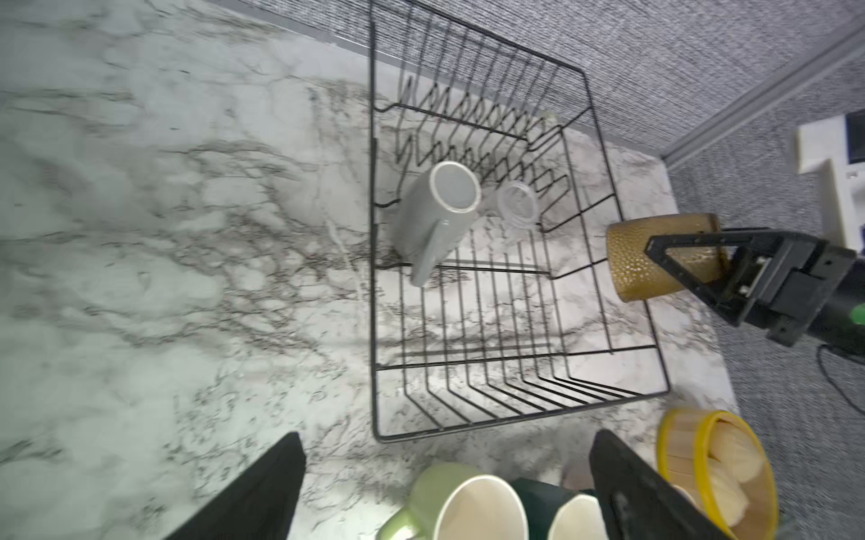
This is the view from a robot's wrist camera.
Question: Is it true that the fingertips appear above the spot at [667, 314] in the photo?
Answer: no

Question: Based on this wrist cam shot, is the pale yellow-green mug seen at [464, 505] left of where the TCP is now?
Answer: no

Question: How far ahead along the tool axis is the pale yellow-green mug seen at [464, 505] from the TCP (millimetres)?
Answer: 107 millimetres

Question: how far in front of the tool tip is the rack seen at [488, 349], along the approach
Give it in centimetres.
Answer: 24.5 centimetres

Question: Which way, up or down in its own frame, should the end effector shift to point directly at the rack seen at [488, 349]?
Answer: down

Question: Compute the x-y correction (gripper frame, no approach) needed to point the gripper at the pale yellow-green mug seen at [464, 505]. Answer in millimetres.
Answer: right: 21 millimetres, down: 235 millimetres

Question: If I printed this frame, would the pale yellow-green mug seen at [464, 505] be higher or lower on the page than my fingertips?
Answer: lower

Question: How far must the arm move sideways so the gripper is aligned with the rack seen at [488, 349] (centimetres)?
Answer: right: 5.9 centimetres

